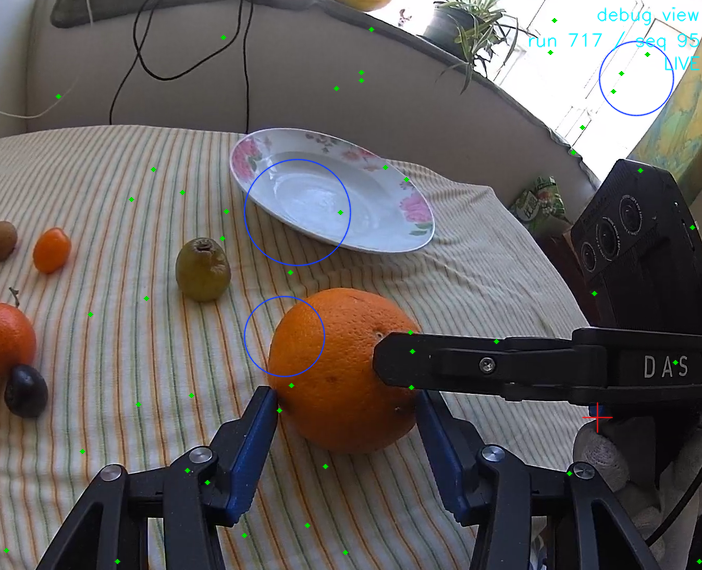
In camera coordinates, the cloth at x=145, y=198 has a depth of 20 centimeters.
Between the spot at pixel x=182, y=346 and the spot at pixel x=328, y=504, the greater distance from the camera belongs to the spot at pixel x=182, y=346.
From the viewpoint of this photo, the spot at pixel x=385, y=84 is 49 centimeters away.
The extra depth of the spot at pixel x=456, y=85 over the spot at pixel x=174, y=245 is 34 centimeters.
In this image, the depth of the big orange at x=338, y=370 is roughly 11 centimeters.
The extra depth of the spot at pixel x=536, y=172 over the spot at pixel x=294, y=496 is 65 centimeters.
